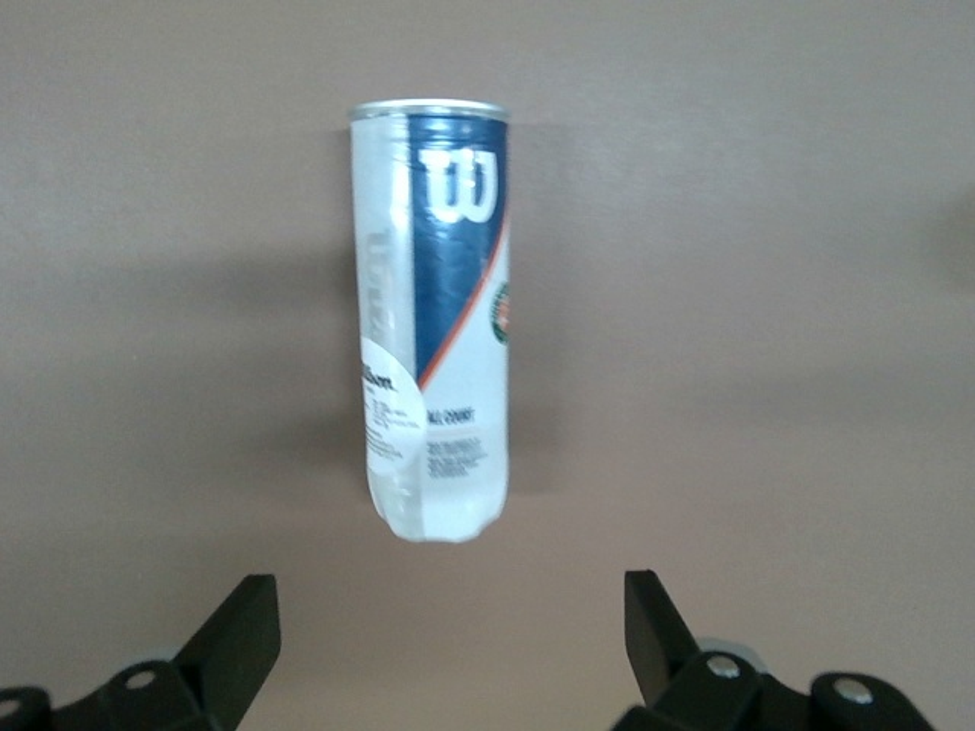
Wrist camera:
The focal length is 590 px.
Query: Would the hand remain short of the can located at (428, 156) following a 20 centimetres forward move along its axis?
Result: no
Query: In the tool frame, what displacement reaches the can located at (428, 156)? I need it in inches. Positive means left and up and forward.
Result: [0.5, 5.4, 3.6]
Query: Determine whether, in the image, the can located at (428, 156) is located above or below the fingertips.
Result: above
